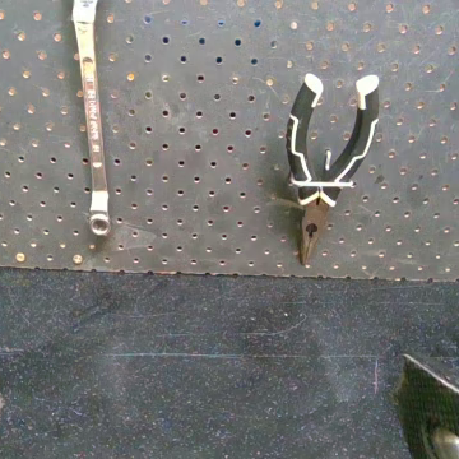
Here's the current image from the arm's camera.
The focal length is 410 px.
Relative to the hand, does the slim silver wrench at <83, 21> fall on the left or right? My answer: left.
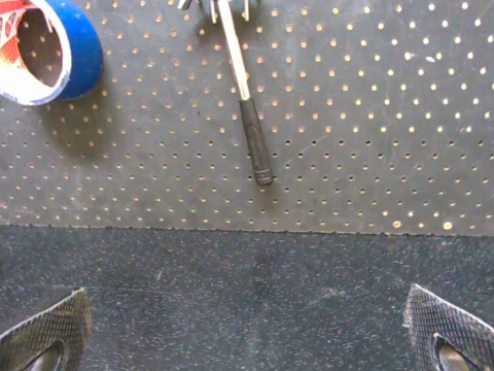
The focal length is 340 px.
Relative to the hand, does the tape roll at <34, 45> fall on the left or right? My answer: left.
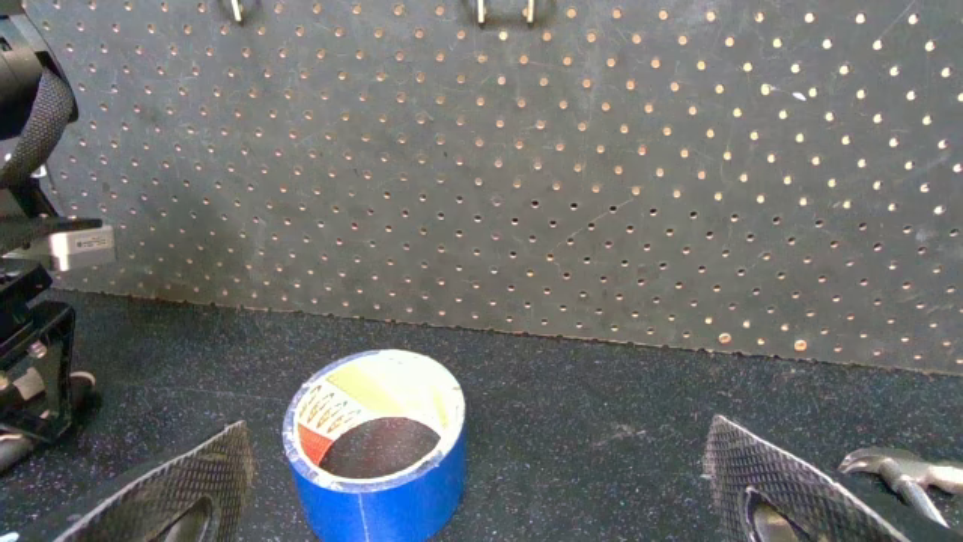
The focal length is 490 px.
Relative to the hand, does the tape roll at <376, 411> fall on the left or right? My answer: left.
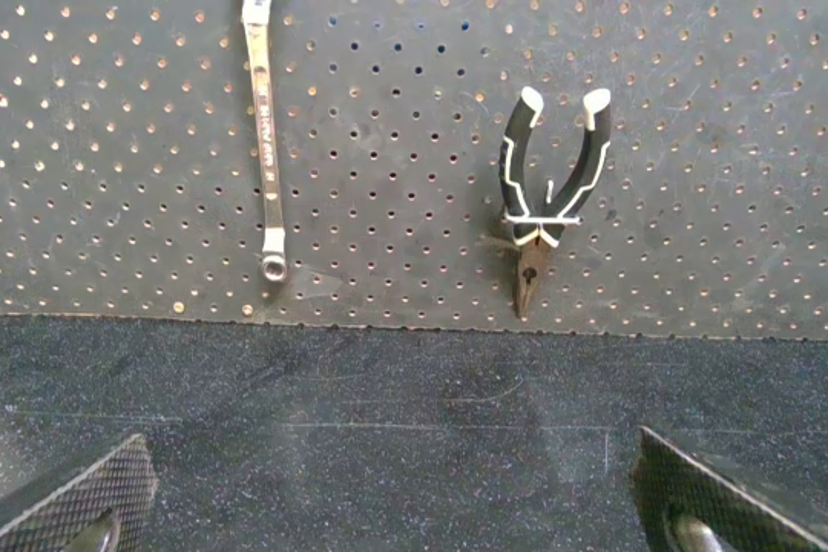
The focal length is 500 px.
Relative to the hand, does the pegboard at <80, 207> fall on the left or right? My answer: left.
